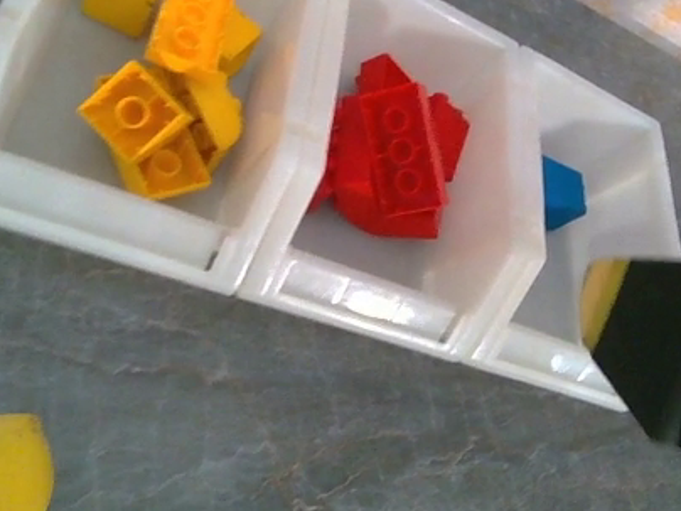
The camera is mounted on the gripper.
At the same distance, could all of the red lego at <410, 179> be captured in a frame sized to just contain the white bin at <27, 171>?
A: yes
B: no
A
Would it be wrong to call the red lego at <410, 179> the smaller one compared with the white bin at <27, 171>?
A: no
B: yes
A
